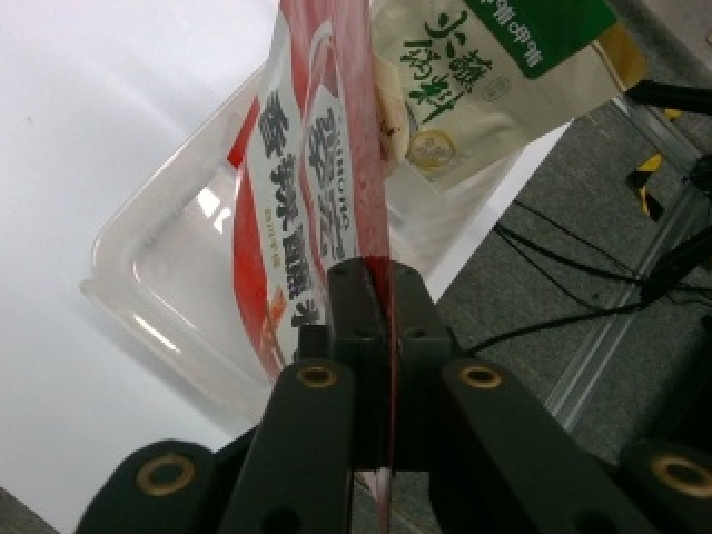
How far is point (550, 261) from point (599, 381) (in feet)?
1.010

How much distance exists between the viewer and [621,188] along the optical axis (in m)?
1.236

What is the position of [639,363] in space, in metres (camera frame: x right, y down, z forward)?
(0.687, 0.235, 1.212)

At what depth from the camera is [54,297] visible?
277 mm

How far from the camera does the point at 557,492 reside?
5.1cm

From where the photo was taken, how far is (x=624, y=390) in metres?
1.192

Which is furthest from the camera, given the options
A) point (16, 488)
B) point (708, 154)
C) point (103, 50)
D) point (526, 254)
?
point (708, 154)

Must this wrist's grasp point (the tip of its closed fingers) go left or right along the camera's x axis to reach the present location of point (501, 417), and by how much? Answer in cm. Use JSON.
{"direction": "right", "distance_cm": 1.7}

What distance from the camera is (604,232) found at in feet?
3.968

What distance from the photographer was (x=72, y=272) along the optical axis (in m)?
0.282

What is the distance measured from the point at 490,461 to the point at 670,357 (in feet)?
4.674

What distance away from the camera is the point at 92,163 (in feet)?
0.959

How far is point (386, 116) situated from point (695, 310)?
4.552ft

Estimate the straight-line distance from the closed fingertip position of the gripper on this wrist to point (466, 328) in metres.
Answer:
1.012

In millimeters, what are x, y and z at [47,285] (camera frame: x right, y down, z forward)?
(-185, 11, 277)

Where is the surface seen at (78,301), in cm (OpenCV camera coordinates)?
(-16.7, 2.1, 28.1)

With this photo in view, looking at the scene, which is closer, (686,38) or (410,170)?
(410,170)

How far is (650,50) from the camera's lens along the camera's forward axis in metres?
1.296

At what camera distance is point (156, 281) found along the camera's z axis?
29.6 cm

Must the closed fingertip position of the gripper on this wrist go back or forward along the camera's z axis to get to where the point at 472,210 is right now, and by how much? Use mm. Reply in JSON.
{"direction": "forward", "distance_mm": 156}

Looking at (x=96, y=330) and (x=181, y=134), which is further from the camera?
(x=181, y=134)

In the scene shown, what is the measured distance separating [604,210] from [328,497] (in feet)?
4.346

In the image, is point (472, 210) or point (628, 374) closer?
point (472, 210)

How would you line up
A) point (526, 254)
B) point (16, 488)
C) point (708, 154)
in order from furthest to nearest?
1. point (708, 154)
2. point (526, 254)
3. point (16, 488)

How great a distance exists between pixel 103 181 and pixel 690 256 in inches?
50.27

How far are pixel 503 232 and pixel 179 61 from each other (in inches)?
36.99

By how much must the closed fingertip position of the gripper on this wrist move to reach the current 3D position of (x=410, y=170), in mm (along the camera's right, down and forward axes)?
(30, -64, 177)
